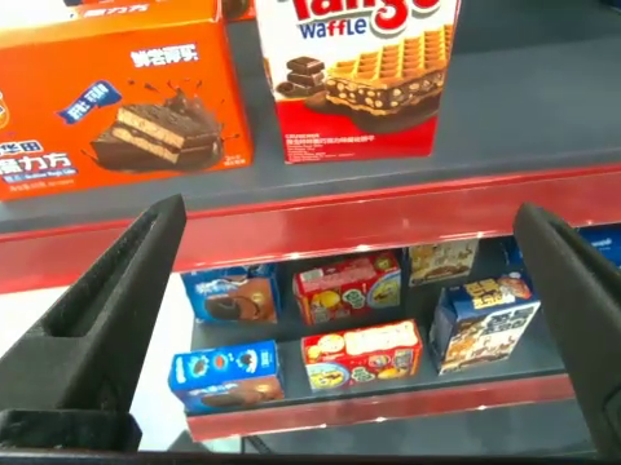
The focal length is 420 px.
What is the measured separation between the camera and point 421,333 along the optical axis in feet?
1.91

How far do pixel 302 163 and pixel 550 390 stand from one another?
0.52 meters

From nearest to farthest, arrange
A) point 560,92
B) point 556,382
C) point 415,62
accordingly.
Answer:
point 415,62
point 560,92
point 556,382

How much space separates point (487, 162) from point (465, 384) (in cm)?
40.4

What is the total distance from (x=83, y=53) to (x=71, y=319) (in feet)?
0.57

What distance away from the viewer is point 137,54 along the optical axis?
0.683 ft

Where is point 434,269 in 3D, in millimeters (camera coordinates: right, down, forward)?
(178, 52, 600)

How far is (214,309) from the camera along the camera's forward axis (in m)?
0.60

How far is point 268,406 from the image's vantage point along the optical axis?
1.856 feet

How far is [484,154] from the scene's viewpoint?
0.850ft

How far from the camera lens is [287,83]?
8.83 inches

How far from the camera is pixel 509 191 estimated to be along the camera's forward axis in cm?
25.2

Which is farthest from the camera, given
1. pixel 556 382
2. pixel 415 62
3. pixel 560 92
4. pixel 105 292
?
pixel 556 382

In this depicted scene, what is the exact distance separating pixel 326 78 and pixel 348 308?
420mm

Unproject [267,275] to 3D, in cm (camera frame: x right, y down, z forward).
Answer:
(-5.5, 5.7, 56.1)

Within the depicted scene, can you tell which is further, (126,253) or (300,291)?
(300,291)

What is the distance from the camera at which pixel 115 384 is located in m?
0.09

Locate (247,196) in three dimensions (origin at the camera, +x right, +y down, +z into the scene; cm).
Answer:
(-3.6, -2.1, 25.4)

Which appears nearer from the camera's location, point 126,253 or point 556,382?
point 126,253

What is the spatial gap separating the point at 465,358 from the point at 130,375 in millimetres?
526

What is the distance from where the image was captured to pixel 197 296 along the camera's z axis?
590mm

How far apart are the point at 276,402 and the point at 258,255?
14.36 inches

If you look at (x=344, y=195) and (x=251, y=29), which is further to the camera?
(x=251, y=29)
